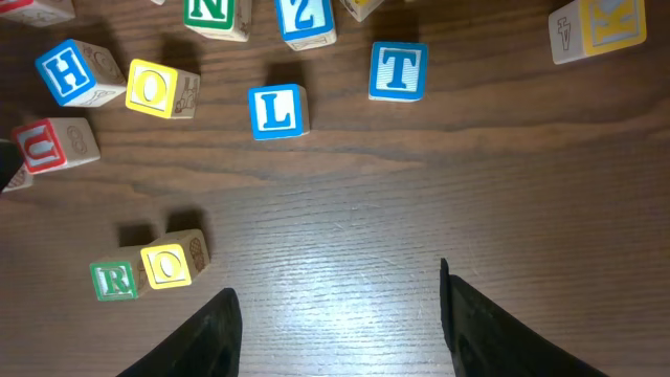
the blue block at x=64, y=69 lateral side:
left
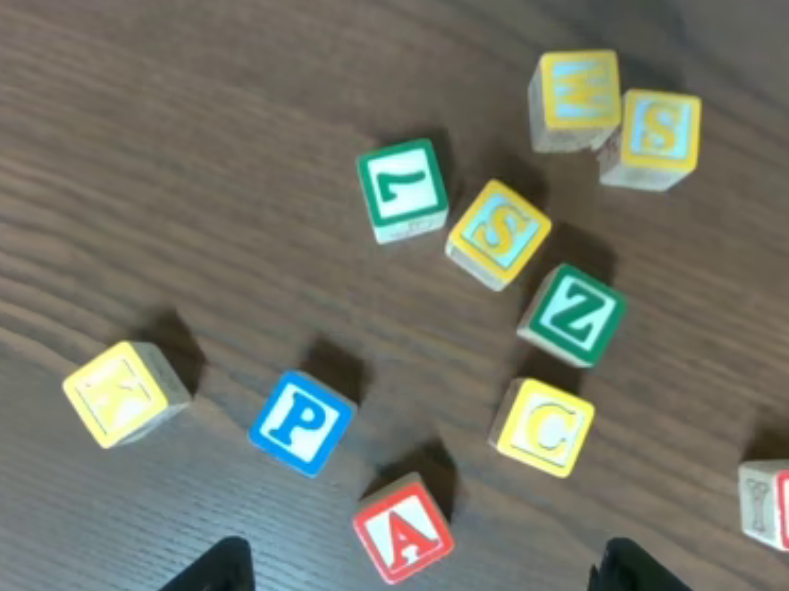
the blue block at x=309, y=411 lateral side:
left
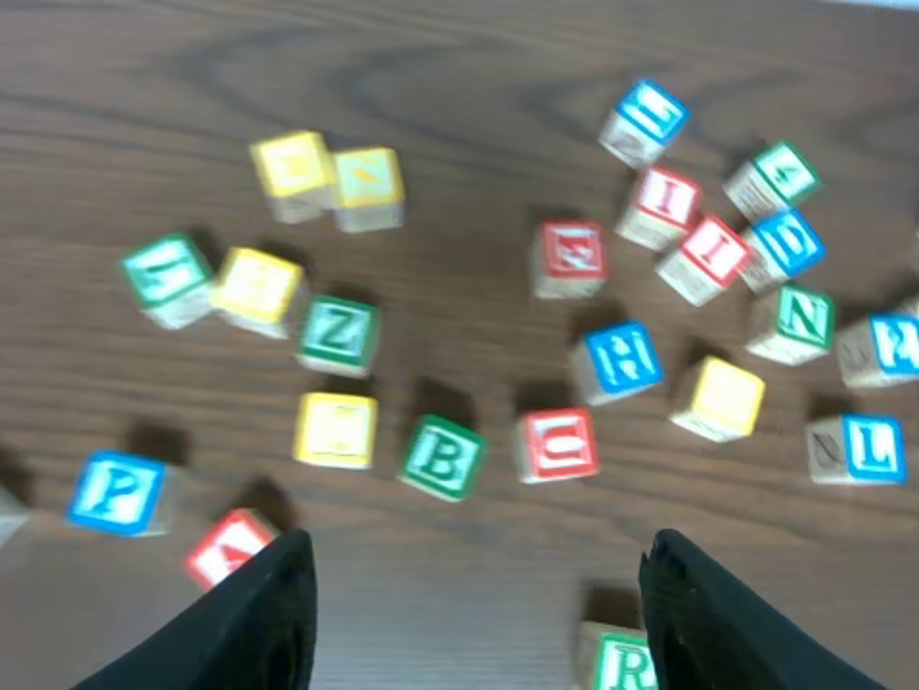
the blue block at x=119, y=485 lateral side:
left
